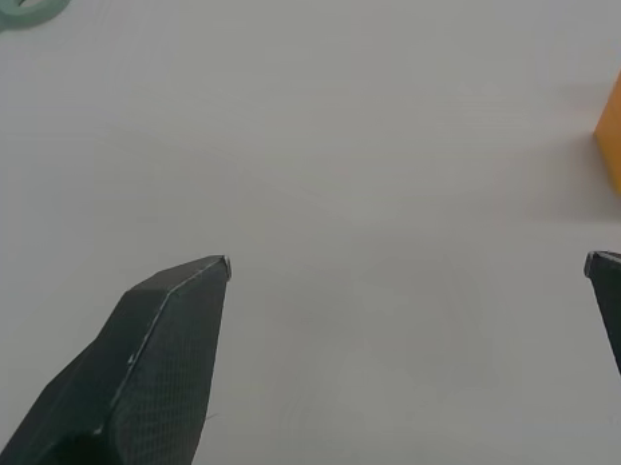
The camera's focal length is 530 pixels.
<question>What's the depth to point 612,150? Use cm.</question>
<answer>The camera is 17.3 cm from point 612,150.</answer>
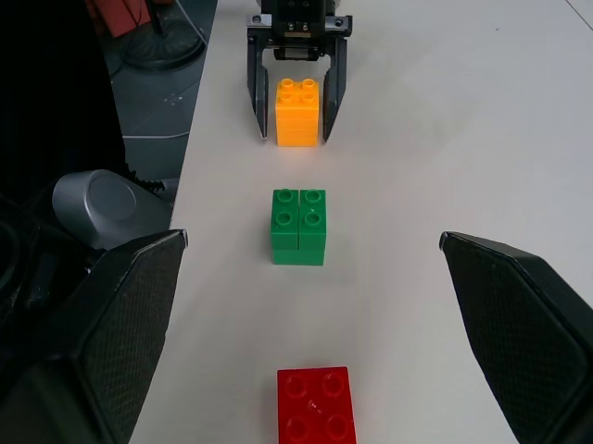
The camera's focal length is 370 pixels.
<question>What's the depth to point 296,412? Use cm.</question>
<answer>The camera is 14.7 cm from point 296,412.</answer>
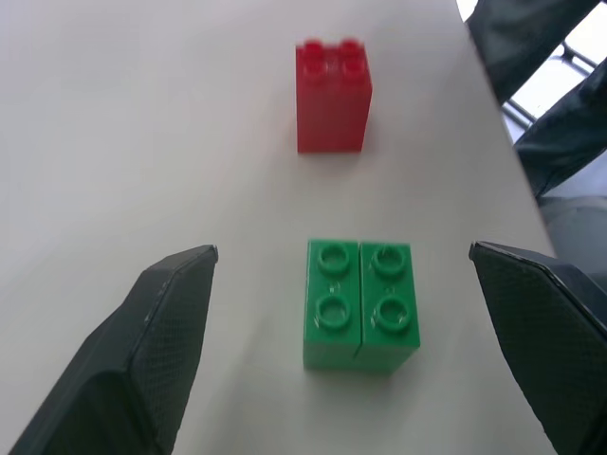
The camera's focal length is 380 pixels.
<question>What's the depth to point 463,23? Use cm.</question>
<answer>The camera is 26.0 cm from point 463,23.</answer>
